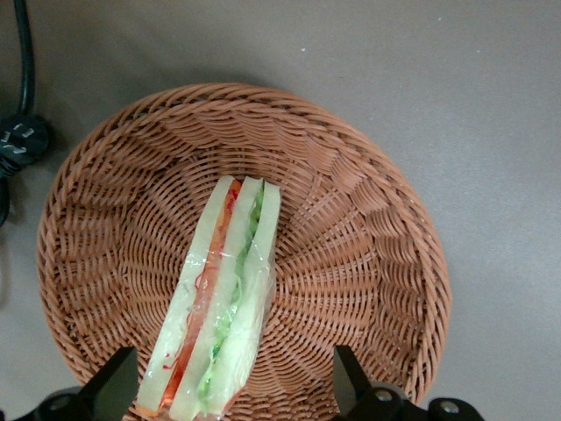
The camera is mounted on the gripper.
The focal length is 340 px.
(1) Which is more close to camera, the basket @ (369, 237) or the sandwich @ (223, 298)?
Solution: sandwich
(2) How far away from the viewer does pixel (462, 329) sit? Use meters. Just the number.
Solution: 0.266
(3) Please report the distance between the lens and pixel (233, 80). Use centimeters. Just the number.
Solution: 24.8
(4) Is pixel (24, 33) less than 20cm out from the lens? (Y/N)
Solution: N
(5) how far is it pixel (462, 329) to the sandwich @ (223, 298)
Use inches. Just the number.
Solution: 7.7
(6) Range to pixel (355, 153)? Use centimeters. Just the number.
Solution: 19.5
